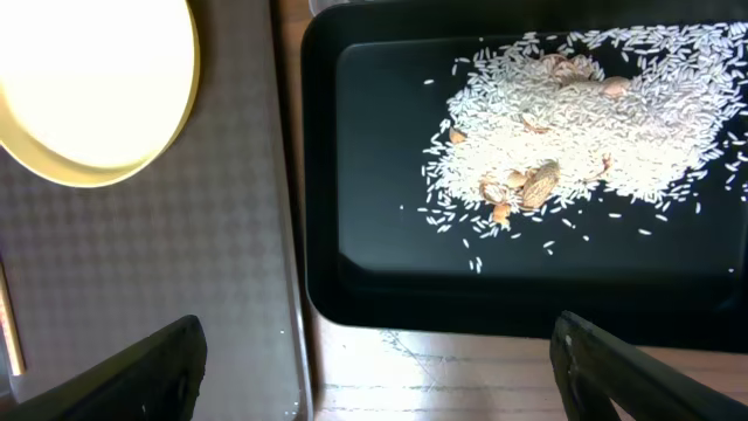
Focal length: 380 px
left or right of the jaws: the black tray @ x=650, y=285
(A) left
(B) right
(B)
How far forward along the approach axis does the black tray @ x=650, y=285 sit relative to the gripper's fingertips?
(A) 15.2 inches
(B) 2.7 inches
(C) 8.6 inches
(D) 4.8 inches
(D)
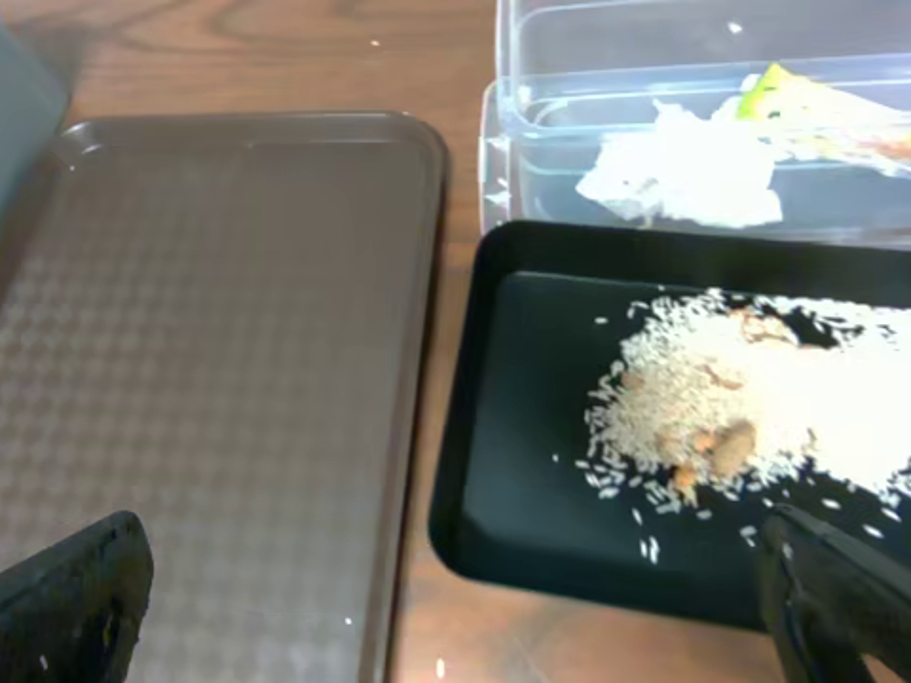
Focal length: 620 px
left or right of the jaws: the black tray @ x=528, y=532
(A) right
(B) left
(A)
How far forward along the approach axis does the black tray @ x=528, y=532 sit relative to the gripper's fingertips?
(A) 6.6 inches
(B) 31.5 inches
(C) 69.1 inches
(D) 14.4 inches
(A)
